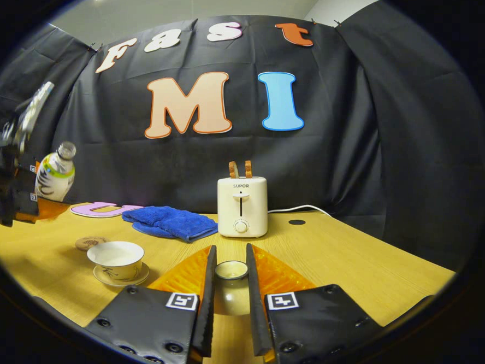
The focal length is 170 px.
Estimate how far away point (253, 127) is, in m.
0.686
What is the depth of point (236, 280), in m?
0.103
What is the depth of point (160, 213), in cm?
51.9
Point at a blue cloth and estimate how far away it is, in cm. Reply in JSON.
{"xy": [166, 222], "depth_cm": 45.3}
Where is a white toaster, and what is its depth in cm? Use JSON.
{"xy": [241, 192], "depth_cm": 43.9}
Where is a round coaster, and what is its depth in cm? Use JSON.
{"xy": [139, 281], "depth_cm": 18.2}
